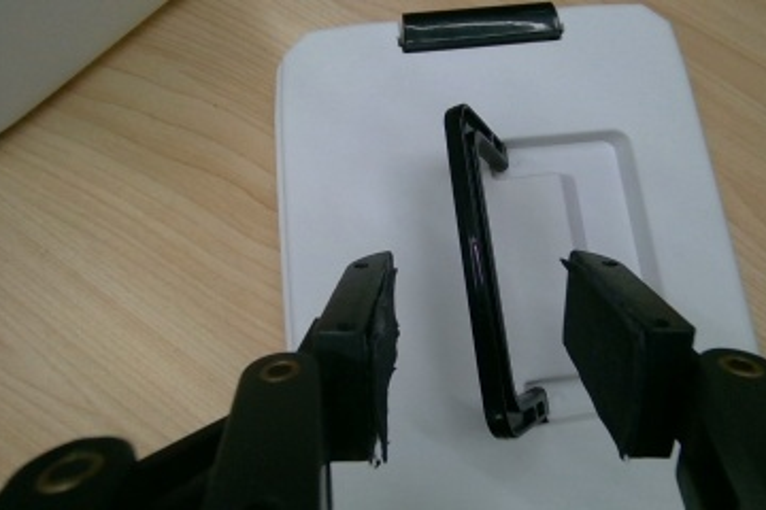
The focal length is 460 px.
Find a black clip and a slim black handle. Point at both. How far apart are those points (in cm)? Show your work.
Black clip: pixel (479, 26), depth ≈ 19.2 cm
Slim black handle: pixel (479, 277), depth ≈ 13.5 cm
Difference in the image plane ≈ 10.2 cm
Depth difference = 19.2 - 13.5 = 5.7 cm
Total distance = sqrt(difference in the image plane^2 + depth difference^2) = sqrt(10.2^2 + 5.7^2) = 11.7 cm
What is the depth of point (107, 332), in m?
0.190
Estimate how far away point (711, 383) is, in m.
0.065
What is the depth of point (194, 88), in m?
0.213
